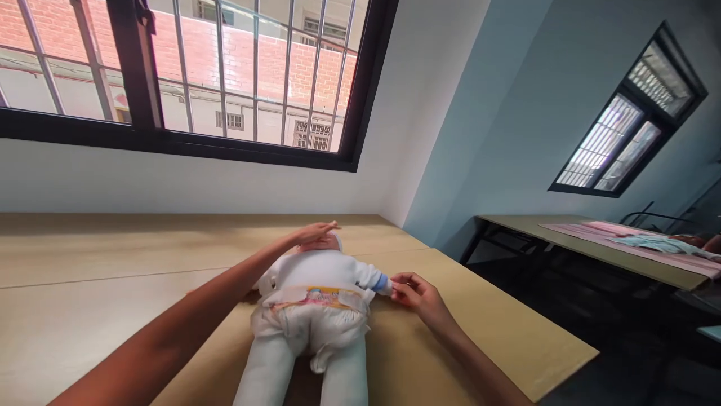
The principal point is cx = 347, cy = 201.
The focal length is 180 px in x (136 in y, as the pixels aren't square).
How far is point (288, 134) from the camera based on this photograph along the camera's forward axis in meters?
5.284

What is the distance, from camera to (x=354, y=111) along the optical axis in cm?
76.2

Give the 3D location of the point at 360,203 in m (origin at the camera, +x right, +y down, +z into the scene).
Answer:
(0.063, 0.016, 0.924)

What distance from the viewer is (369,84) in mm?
722

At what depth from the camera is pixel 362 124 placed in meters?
0.788

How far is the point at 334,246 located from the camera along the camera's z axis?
1.492 ft

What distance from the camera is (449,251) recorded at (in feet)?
4.360

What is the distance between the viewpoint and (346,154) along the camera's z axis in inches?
32.25

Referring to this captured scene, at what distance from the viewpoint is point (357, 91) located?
2.379 ft

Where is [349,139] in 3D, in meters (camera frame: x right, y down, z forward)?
(0.008, -0.356, 0.804)

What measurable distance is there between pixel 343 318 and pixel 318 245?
203 mm

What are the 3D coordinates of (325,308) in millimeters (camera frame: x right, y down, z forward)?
(-31, 196, 253)

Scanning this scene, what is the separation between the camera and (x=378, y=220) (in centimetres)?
91.9
